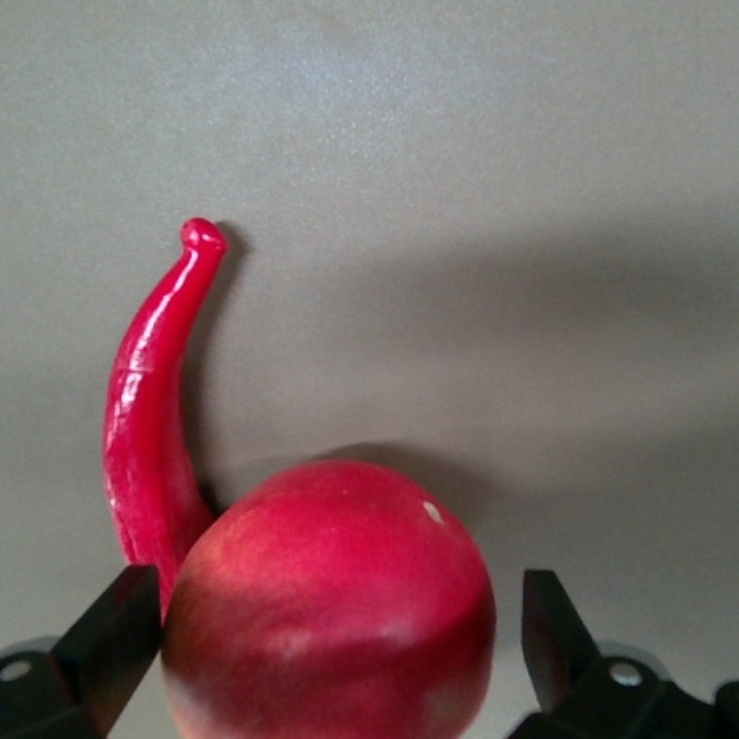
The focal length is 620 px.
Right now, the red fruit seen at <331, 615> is 4.7cm from the gripper tips.
